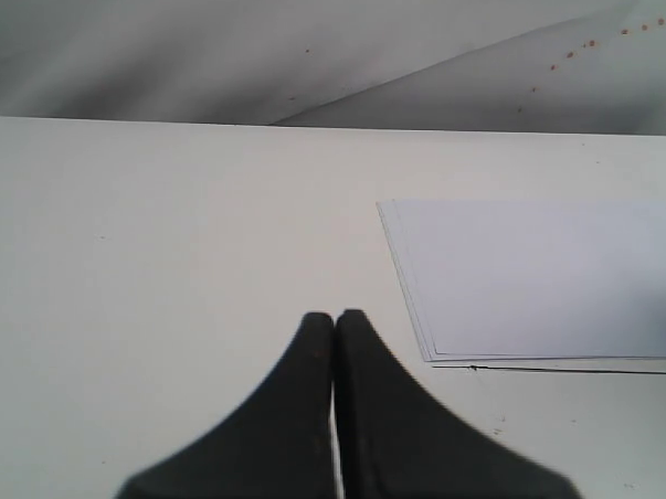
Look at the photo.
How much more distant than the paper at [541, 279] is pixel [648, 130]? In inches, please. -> 13.8 inches
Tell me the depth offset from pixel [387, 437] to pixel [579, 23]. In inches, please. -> 24.9 inches
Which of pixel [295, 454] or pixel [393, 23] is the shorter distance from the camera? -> pixel [295, 454]
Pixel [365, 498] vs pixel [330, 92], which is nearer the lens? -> pixel [365, 498]
